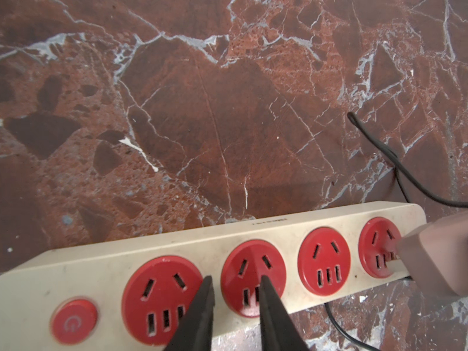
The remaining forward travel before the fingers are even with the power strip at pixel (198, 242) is 0.010 metres.
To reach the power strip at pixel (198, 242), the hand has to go left.
